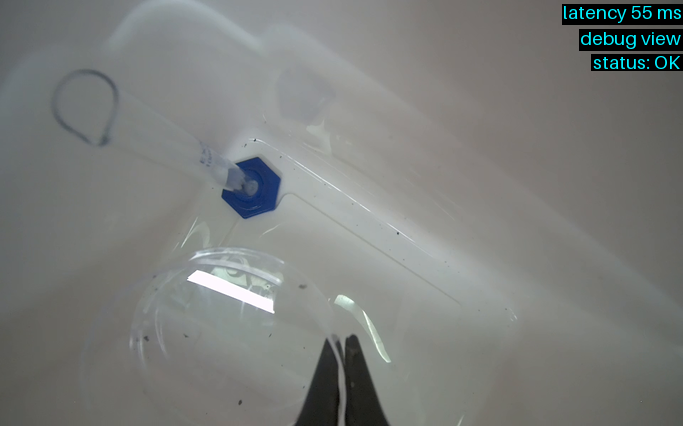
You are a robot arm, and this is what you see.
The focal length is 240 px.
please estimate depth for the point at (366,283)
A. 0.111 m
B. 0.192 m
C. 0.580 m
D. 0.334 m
B
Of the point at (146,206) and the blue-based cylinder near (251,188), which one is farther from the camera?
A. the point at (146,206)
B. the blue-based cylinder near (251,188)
B
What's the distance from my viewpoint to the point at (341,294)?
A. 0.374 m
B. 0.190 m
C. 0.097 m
B
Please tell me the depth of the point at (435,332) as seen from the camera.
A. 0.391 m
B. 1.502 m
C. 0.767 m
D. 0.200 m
D
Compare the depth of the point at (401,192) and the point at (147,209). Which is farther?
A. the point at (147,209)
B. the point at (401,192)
B
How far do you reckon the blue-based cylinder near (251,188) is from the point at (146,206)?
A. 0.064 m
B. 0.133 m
A
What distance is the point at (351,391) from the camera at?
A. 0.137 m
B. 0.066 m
B
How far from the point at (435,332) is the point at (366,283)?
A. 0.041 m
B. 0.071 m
B
